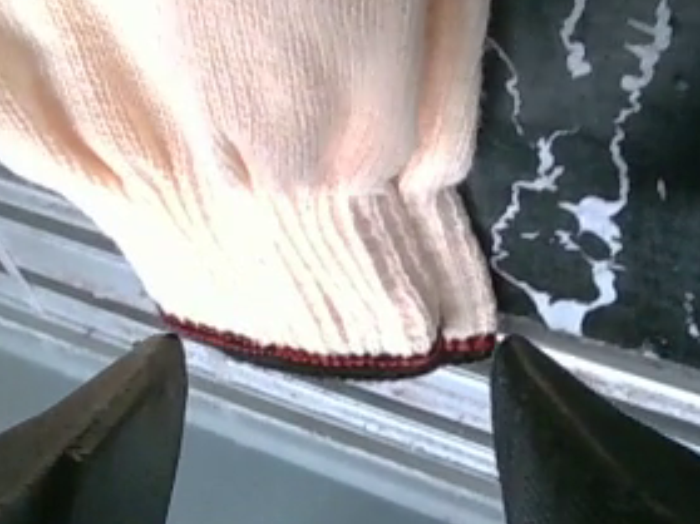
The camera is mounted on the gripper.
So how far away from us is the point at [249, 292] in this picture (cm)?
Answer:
The camera is 19.0 cm from the point at [249, 292].
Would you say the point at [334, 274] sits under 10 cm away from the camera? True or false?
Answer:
false
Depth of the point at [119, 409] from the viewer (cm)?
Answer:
Roughly 10.8 cm.
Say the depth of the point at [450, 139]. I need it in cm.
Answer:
Approximately 15.0 cm.
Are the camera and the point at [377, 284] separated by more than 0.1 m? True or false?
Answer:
true
